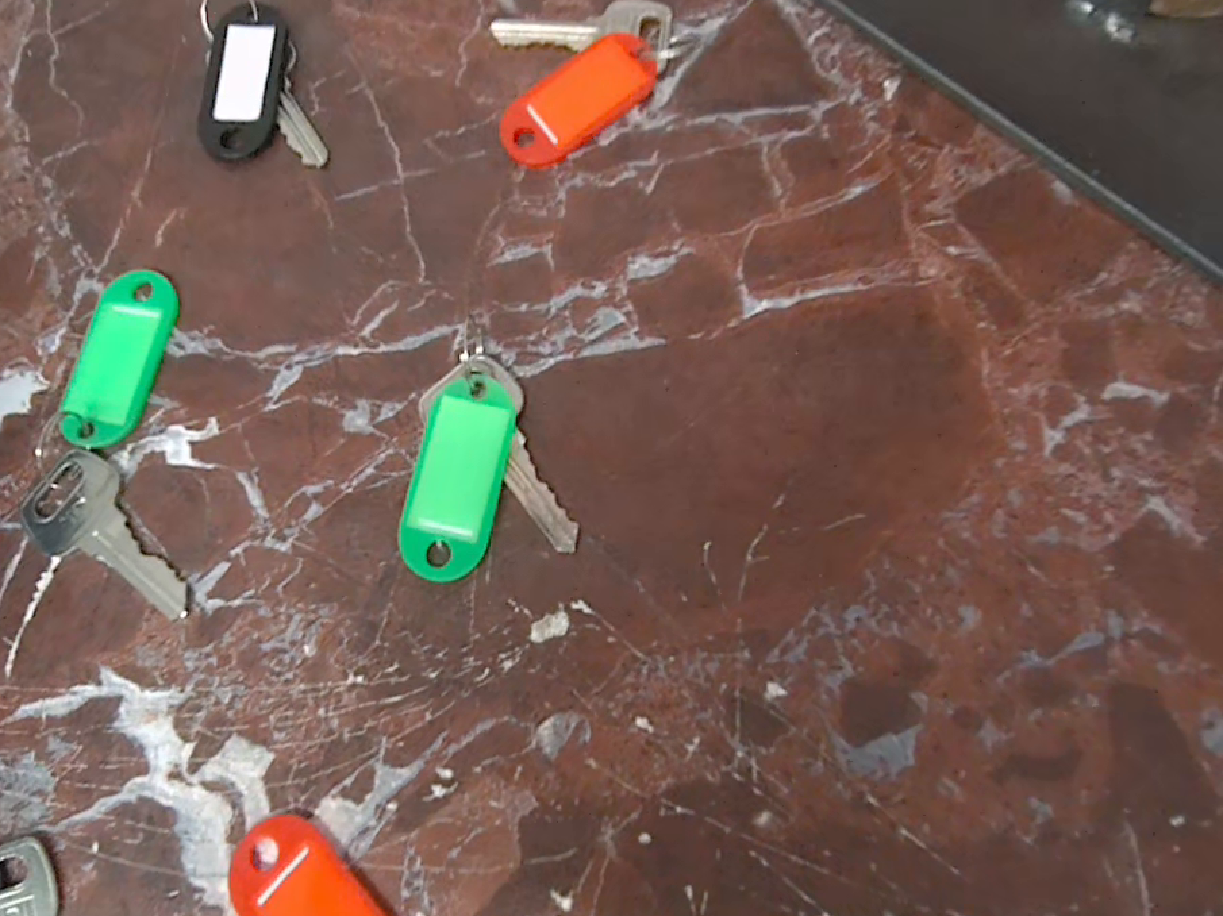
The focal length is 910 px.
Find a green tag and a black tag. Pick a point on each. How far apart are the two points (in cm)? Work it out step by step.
Green tag: pixel (141, 307), depth: about 24.5 cm
Black tag: pixel (249, 53), depth: about 26.7 cm
Difference across the image: about 7.6 cm
Depth difference = 26.7 - 24.5 = 2.2 cm
Total distance = sqrt(difference across the image^2 + depth difference^2) = sqrt(7.6^2 + 2.2^2) = 7.9 cm
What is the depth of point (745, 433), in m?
0.224
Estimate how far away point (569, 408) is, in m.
0.230
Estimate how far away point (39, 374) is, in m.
0.244
